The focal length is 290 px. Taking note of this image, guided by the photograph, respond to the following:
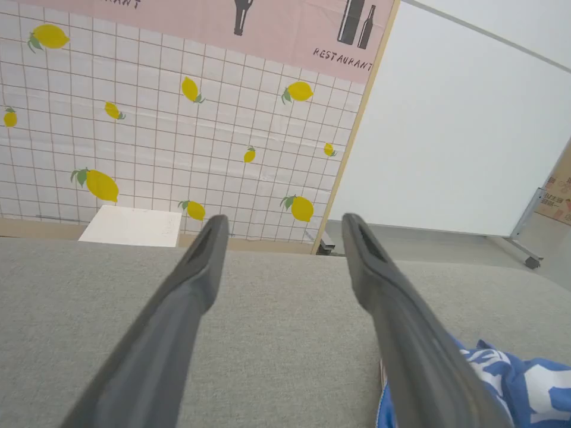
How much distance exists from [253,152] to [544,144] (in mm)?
1197

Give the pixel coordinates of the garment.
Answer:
(535,387)

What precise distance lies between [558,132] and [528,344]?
4.004ft

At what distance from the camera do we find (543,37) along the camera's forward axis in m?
0.931

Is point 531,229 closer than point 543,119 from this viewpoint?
No

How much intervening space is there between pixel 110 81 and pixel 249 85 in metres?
0.306

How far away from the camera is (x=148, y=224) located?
724 millimetres

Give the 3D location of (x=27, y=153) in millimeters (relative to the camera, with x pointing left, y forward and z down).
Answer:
(605, 638, -141)

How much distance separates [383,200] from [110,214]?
91.5 cm

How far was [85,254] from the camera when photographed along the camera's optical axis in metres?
0.312

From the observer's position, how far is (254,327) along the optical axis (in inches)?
10.87

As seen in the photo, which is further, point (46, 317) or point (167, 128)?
point (167, 128)

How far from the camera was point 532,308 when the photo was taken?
1.460ft

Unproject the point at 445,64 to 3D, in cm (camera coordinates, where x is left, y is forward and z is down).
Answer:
(-50.4, 91.6, -47.2)

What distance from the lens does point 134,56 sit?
59.5 centimetres

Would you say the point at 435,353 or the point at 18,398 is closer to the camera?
the point at 435,353

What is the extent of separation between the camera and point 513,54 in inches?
37.41

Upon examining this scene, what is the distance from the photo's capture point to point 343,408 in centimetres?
23.0
